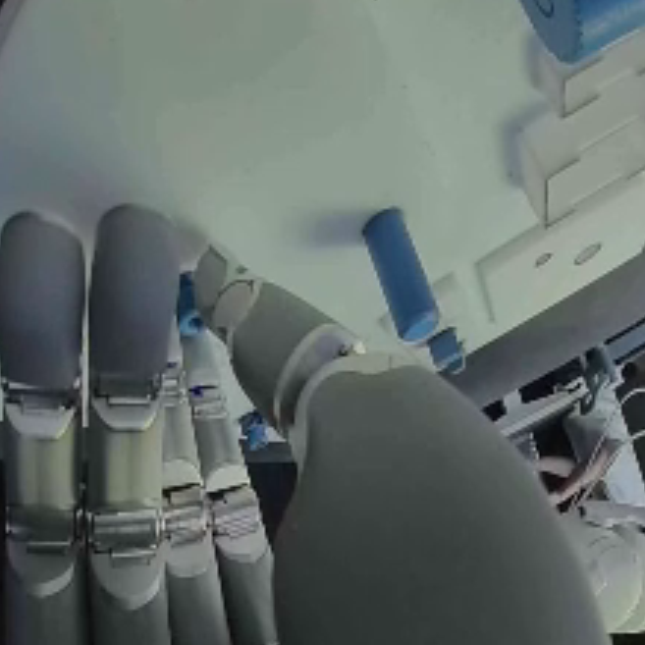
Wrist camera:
Can you tell how far the spot at pixel (578, 131) is from the camera? No need to be exact. Write numbers in words.
Answer:
one hundred thirty-five millimetres
The spot at pixel (466, 213) and the spot at pixel (240, 80): distance? No need to be exact. Write numbers in words.
Answer:
one hundred twenty-five millimetres
Judging by depth only, is the spot at pixel (534, 298) nearer to the viewer than the spot at pixel (39, 145)?
Answer:
nope
How far is the spot at pixel (519, 30) from me, looking through this camera? No need to be exact. Write numbers in words.
Answer:
one hundred eleven millimetres
The spot at pixel (240, 80) is it farther from camera than the spot at pixel (187, 304)?
Answer:
nope
Guess how far the spot at pixel (466, 213) is from the lens. No need to be exact. Write numbers in words.
Answer:
one hundred eighty-six millimetres
How far is the spot at pixel (578, 131) located from the spot at pixel (534, 298)? No need to be exact. Write numbers in words.
Answer:
one hundred ninety-six millimetres
